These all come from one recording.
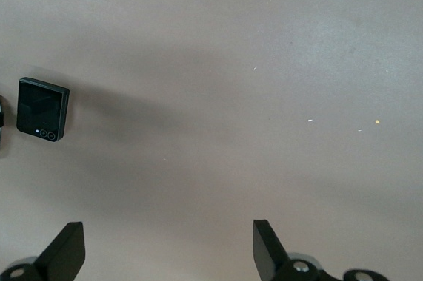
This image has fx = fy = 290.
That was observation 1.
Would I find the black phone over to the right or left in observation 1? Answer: Left.
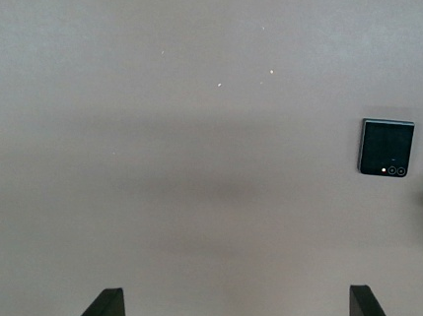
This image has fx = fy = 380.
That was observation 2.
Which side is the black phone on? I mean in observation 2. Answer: Right.
